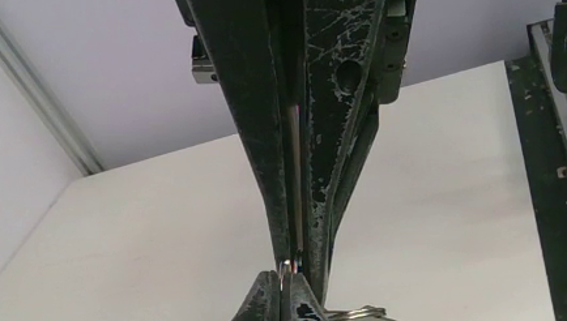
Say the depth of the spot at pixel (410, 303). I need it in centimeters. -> About 43.7 centimeters
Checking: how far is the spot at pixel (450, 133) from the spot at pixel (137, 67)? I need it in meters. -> About 0.490 meters
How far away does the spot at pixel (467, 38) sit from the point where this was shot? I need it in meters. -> About 0.753 meters
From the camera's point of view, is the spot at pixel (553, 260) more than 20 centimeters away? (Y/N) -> Y
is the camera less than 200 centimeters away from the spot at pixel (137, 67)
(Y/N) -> Y
